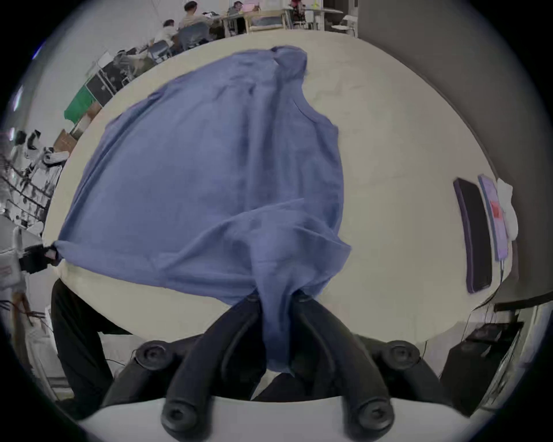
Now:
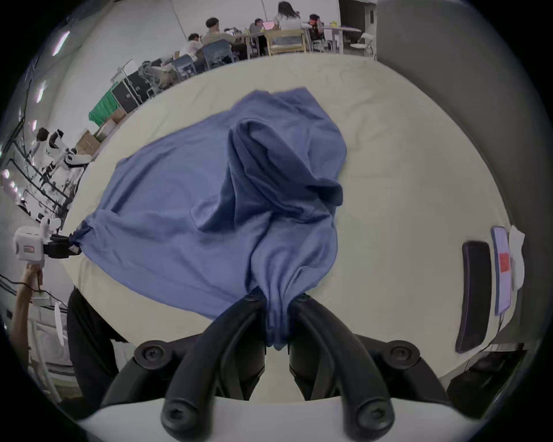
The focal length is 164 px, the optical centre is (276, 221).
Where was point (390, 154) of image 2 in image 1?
[365, 102]
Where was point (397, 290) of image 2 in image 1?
[395, 214]
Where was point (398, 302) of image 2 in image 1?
[399, 227]
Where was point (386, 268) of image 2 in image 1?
[378, 191]
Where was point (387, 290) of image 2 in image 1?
[384, 214]
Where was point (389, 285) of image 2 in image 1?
[385, 208]
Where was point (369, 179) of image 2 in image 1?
[346, 118]
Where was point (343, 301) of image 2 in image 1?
[339, 225]
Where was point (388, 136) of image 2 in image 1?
[363, 89]
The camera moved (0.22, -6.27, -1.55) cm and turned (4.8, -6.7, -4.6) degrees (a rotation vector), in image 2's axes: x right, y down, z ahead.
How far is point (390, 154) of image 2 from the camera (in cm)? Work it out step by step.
Match in image 1: (365, 102)
Lens distortion: too large to triangulate
Depth by eye ≈ 21.8 cm
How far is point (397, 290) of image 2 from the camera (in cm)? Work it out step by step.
Match in image 1: (395, 214)
Lens distortion: too large to triangulate
Depth by eye ≈ 14.0 cm
